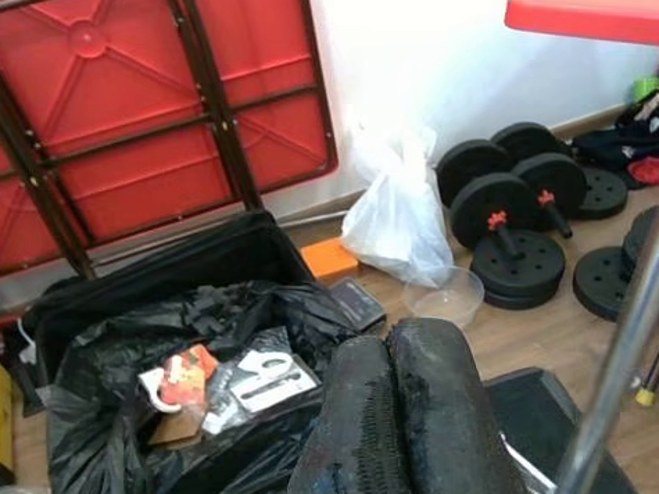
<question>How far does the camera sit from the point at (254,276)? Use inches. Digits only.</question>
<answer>44.2</answer>
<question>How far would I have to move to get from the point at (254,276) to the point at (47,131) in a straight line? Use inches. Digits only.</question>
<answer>19.3</answer>
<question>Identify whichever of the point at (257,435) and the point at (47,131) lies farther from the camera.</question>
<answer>point at (47,131)</answer>
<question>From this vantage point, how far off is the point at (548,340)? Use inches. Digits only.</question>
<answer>43.7</answer>
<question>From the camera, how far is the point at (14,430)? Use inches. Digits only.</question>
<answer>46.6</answer>
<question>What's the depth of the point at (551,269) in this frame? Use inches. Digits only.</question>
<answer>46.0</answer>
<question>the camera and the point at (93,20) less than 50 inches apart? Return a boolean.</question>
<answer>True</answer>
